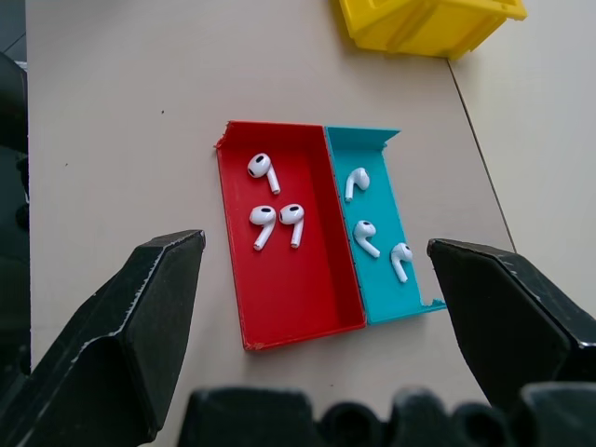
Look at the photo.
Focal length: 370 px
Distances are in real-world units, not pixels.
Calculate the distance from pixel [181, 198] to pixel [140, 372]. It comes to 7.8 in.
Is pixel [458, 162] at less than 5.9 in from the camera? no
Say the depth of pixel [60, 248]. I'd estimate 8.3 in.
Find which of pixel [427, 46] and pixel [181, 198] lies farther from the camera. Pixel [427, 46] is deeper.
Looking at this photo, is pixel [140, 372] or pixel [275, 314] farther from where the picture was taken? Pixel [275, 314], I'd say.
